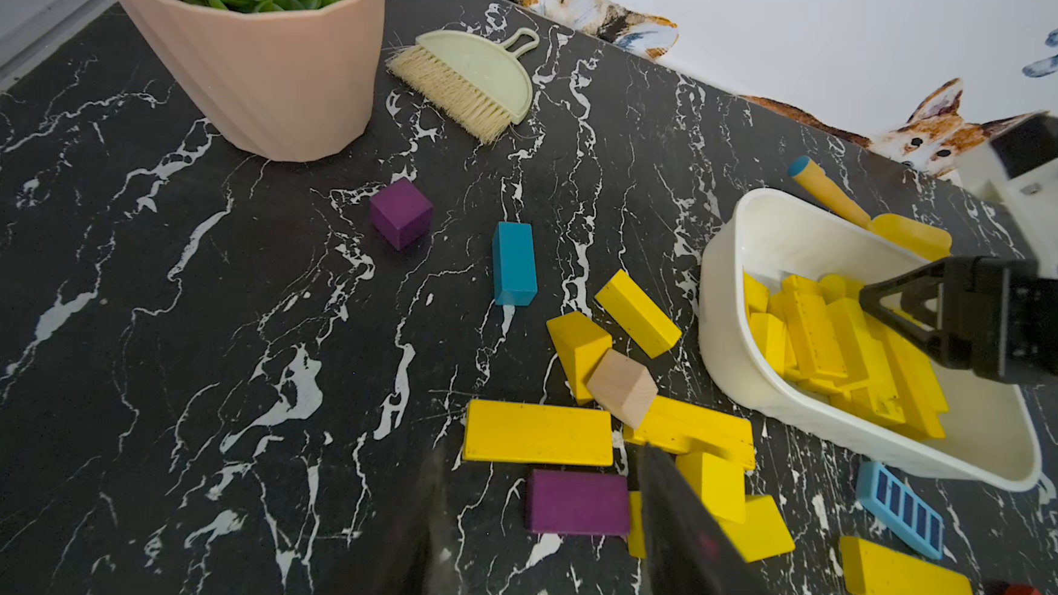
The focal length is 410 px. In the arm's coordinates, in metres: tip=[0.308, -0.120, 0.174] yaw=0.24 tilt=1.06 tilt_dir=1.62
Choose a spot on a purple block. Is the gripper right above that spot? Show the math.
Purple block: at (578, 502)
Spot straight below the gripper: (450, 494)
Offset right in the picture ≈ 0.070 m
Offset up in the picture ≈ -0.004 m
Picture right, in the arm's axes = (cos(yaw), sin(yaw)) = (cos(0.24), sin(0.24)) = (0.971, 0.238)
Picture up, in the arm's axes = (-sin(yaw), cos(yaw)) = (-0.238, 0.971)
Move = offset right × picture right + offset up × picture up = 0.070 × (0.971, 0.238) + (-0.004) × (-0.238, 0.971) = (0.069, 0.013) m
Target = tip + move = (0.308, -0.120) + (0.069, 0.013) = (0.377, -0.107) m
Distance to move = √(0.069² + 0.013²) = 0.070 m
Lined up (within 0.02 m)? 0.070 ≥ 0.02, so no
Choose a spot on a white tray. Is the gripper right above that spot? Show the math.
White tray: at (780, 238)
Spot straight below the gripper: (450, 494)
Offset right in the picture ≈ 0.258 m
Offset up in the picture ≈ 0.182 m
Picture right, in the arm's axes = (cos(yaw), sin(yaw)) = (cos(0.24), sin(0.24)) = (0.971, 0.238)
Picture up, in the arm's axes = (-sin(yaw), cos(yaw)) = (-0.238, 0.971)
Move = offset right × picture right + offset up × picture up = 0.258 × (0.971, 0.238) + 0.182 × (-0.238, 0.971) = (0.207, 0.238) m
Target = tip + move = (0.308, -0.120) + (0.207, 0.238) = (0.515, 0.118) m
Distance to move = √(0.207² + 0.238²) = 0.315 m
Lined up (within 0.02 m)? 0.315 ≥ 0.02, so no
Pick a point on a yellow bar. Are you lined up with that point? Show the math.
Yellow bar: at (514, 432)
Spot straight below the gripper: (450, 494)
Offset right in the picture ≈ 0.031 m
Offset up in the picture ≈ 0.030 m
Picture right, in the arm's axes = (cos(yaw), sin(yaw)) = (cos(0.24), sin(0.24)) = (0.971, 0.238)
Picture up, in the arm's axes = (-sin(yaw), cos(yaw)) = (-0.238, 0.971)
Move = offset right × picture right + offset up × picture up = 0.031 × (0.971, 0.238) + 0.030 × (-0.238, 0.971) = (0.023, 0.037) m
Target = tip + move = (0.308, -0.120) + (0.023, 0.037) = (0.331, -0.083) m
Distance to move = √(0.023² + 0.037²) = 0.044 m
Lined up (within 0.02 m)? 0.044 ≥ 0.02, so no
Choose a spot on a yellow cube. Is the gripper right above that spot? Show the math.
Yellow cube: at (715, 477)
Spot straight below the gripper: (450, 494)
Offset right in the picture ≈ 0.151 m
Offset up in the picture ≈ 0.008 m
Picture right, in the arm's axes = (cos(yaw), sin(yaw)) = (cos(0.24), sin(0.24)) = (0.971, 0.238)
Picture up, in the arm's axes = (-sin(yaw), cos(yaw)) = (-0.238, 0.971)
Move = offset right × picture right + offset up × picture up = 0.151 × (0.971, 0.238) + 0.008 × (-0.238, 0.971) = (0.145, 0.044) m
Target = tip + move = (0.308, -0.120) + (0.145, 0.044) = (0.453, -0.076) m
Distance to move = √(0.145² + 0.044²) = 0.152 m
Lined up (within 0.02 m)? 0.152 ≥ 0.02, so no
